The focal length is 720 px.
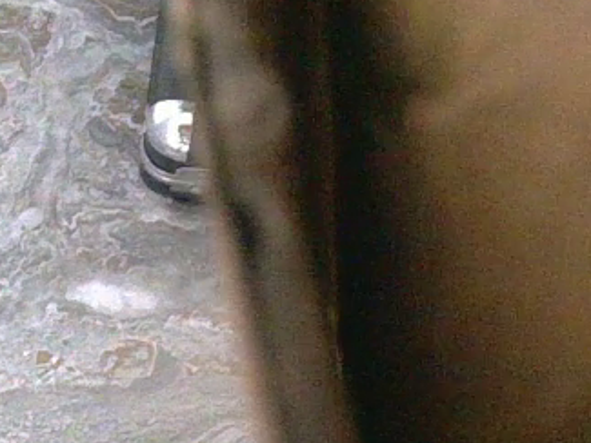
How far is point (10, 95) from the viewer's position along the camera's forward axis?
0.30 meters

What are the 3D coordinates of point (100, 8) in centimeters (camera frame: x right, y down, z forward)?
(-8.5, -9.3, 32.9)

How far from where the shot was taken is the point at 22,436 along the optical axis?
0.26 m

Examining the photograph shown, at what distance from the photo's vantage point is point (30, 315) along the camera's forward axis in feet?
0.90

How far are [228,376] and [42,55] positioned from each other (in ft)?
0.51

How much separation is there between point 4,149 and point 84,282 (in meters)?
0.06

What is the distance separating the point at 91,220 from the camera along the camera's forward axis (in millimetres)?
294

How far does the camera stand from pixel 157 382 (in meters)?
0.28

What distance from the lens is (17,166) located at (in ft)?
0.96

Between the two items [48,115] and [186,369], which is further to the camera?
[48,115]

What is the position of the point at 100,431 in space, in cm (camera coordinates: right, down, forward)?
(-7.2, 7.8, 26.6)

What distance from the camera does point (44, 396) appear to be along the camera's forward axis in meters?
0.27

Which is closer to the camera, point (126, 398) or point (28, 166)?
point (126, 398)

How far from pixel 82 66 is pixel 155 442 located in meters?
0.16

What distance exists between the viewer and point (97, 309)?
0.28 m

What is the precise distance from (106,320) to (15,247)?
4.4 cm

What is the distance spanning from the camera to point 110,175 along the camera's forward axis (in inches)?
11.92

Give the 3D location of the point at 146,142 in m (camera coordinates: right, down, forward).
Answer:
(-0.052, -0.027, 0.261)

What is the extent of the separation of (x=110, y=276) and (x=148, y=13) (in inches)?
4.90

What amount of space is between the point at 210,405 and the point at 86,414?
0.05m
